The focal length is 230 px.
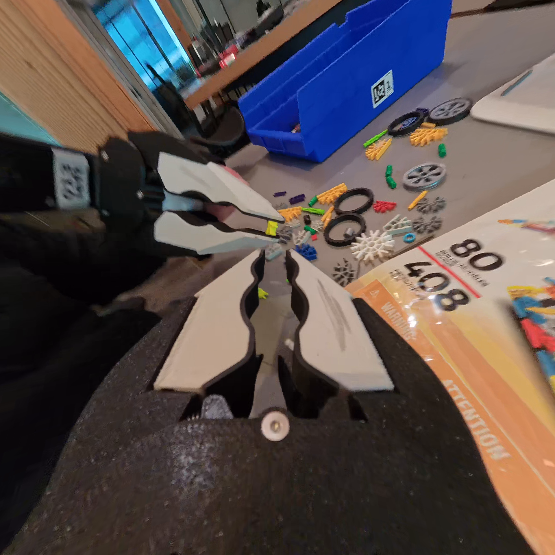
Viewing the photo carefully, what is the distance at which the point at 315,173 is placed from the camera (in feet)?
1.17

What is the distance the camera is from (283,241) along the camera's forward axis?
28.9 centimetres

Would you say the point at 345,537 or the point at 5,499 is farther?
the point at 5,499

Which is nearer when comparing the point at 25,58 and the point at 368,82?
the point at 368,82

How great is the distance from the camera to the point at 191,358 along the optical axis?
71mm

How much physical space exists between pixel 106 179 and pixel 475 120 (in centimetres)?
37.8

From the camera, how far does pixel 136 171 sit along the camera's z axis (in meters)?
0.17

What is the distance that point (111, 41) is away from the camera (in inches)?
162.95

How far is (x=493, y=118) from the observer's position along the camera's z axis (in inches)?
9.63

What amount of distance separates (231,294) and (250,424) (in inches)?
2.11

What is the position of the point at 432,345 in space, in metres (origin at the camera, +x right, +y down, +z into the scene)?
(0.093, 0.041, 0.140)

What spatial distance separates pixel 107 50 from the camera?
13.177ft

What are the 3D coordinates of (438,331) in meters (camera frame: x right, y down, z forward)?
(0.099, 0.033, 0.143)

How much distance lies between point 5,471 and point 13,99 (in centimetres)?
75.3

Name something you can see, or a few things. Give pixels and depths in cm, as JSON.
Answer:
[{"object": "blue bin", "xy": [345, 90], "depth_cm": 31.6}, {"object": "printed bag", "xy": [450, 300], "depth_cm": 15.2}, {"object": "white snowflake connector", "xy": [372, 244], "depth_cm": 22.3}]

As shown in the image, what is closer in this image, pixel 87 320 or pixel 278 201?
pixel 87 320

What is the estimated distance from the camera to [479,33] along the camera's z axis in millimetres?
373

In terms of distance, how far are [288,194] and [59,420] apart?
34.7 cm
